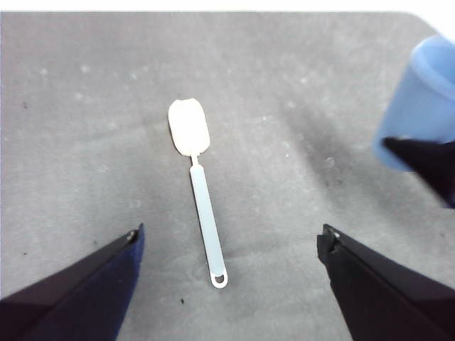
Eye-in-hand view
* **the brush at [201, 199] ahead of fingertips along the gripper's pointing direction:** 26 centimeters
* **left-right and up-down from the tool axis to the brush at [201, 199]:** left 4 centimeters, then down 11 centimeters
